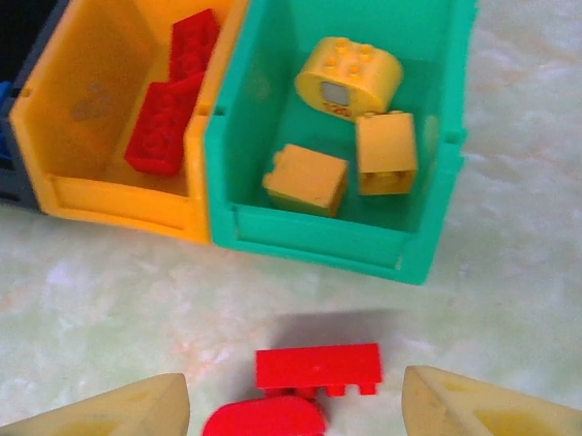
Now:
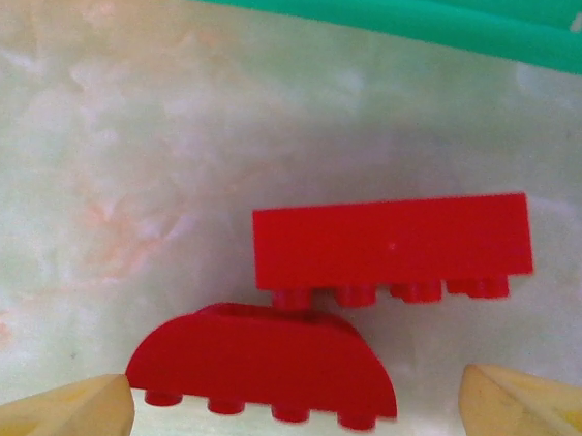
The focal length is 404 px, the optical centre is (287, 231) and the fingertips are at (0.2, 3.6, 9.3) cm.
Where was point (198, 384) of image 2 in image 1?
out of view
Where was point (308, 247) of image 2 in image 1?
[279, 368]
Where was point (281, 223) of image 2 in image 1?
[268, 357]
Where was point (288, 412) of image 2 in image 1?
out of view
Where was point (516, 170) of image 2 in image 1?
[399, 326]
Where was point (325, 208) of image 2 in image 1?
[287, 350]
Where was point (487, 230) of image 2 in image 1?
[361, 361]
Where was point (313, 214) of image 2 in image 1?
[282, 353]
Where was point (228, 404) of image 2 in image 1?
out of view
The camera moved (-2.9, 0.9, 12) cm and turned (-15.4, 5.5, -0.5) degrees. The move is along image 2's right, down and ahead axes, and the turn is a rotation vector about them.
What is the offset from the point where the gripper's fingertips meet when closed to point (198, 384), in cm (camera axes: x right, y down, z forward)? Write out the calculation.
Match in image 1: out of view, so can't triangulate
Depth ≈ 9.2 cm
Right of the camera = (x - centre x) * depth / focal length = (198 - 287) * 9.2 / 404 = -2.0 cm
Down from the camera = (y - centre y) * depth / focal length = (384 - 231) * 9.2 / 404 = 3.5 cm
From the fingertips = (right, down, depth) - fingertips = (-2.0, 3.5, 9.2) - (0.2, 3.6, 9.3) = (-2.2, -0.1, -0.1) cm
Is that point where the fingertips would close? maybe
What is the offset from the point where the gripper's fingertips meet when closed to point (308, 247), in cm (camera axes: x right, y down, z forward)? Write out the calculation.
Match in image 1: (279, 368)
Lens distortion: small
Without the rotation = (279, 368) rotated by (15.4, -5.5, 0.5) degrees = (241, 255)
Shift in x = 241 - 308 = -67 px
Pixels from centre = 241 - 287 = -46 px
Depth = (focal length * move right - pixels from centre * move ahead) / shift = (404 * (-2.9) - (-46) * 12) / (-67) = (-1171.6 - (-552)) / (-67) = -619.6 / (-67) = 9.2 cm
Right of the camera = (x - centre x) * depth / focal length = (308 - 287) * 9.2 / 404 = 0.5 cm
Down from the camera = (y - centre y) * depth / focal length = (247 - 231) * 9.2 / 404 = 0.4 cm
From the fingertips = (right, down, depth) - fingertips = (0.5, 0.4, 9.2) - (0.2, 3.6, 9.3) = (0.3, -3.2, -0.1) cm
Is that point where the fingertips would close? no
